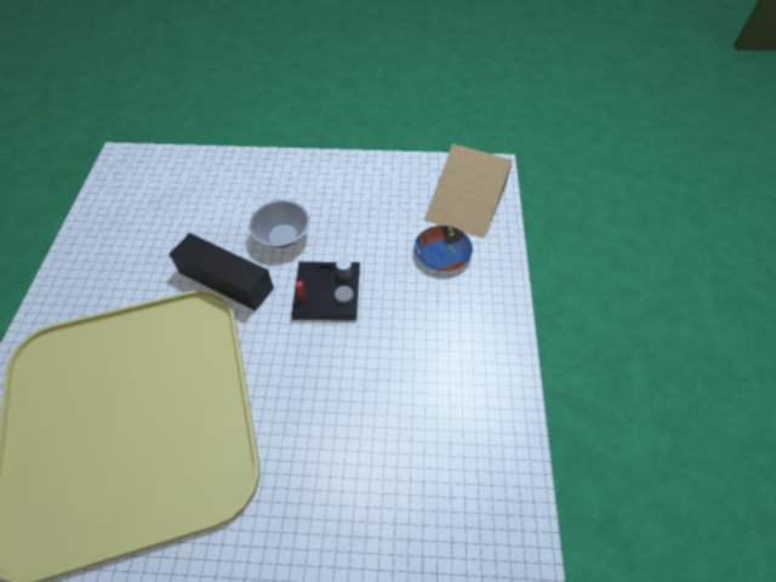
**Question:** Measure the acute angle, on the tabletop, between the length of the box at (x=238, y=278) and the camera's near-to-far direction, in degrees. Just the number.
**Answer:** 60

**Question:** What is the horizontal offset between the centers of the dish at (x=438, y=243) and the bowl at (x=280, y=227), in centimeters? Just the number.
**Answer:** 24.5

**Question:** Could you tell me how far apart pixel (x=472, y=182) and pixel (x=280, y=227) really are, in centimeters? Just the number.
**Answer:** 30.7

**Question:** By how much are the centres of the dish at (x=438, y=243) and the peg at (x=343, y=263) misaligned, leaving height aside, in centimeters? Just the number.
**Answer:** 15.0

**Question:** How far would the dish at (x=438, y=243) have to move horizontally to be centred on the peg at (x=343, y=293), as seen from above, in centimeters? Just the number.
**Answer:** 16.6

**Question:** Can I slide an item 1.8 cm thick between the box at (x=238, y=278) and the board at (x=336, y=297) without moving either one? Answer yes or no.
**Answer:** yes

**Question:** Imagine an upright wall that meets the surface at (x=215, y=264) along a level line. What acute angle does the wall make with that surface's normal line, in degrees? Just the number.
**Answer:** 0

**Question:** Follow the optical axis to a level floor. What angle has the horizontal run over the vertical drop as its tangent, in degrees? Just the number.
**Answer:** 34

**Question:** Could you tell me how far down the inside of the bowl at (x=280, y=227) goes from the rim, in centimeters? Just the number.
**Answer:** 2.9

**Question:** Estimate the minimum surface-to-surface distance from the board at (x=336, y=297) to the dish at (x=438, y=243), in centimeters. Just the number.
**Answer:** 8.1

